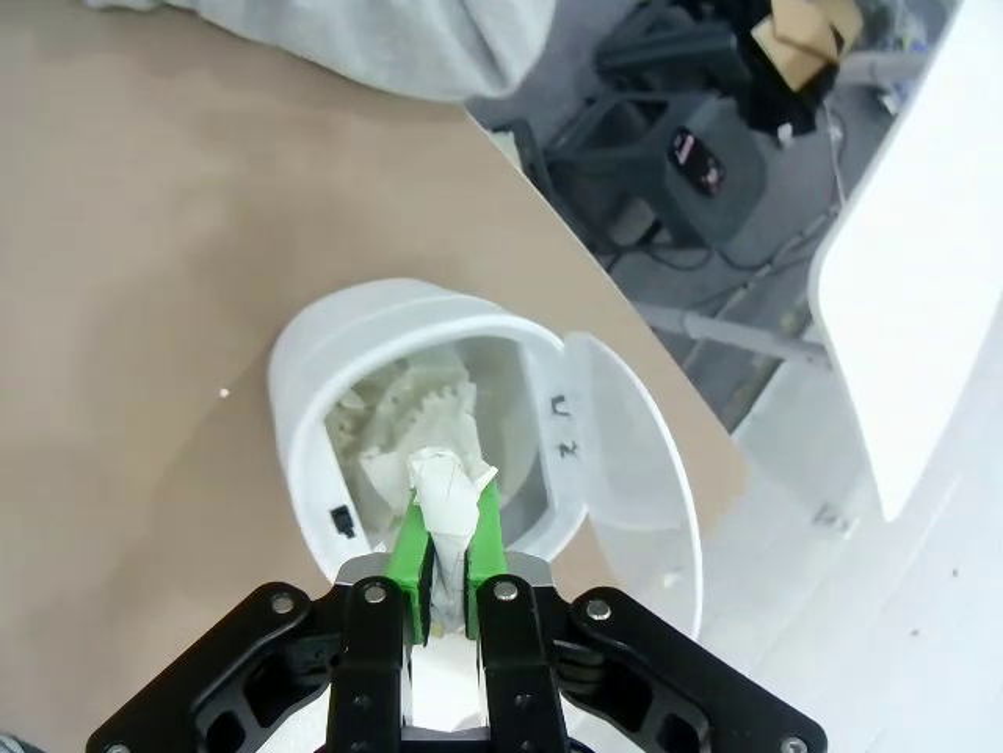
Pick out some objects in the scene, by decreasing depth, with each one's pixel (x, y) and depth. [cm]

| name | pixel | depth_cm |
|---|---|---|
| black plastic stool | [580, 151] | 116.4 |
| black plastic stool | [657, 49] | 109.2 |
| brown cardboard piece | [800, 38] | 91.3 |
| white table | [906, 286] | 61.4 |
| brown cardboard piece | [174, 187] | 25.9 |
| gray cloth | [452, 50] | 25.9 |
| white plastic trash bin | [569, 430] | 25.0 |

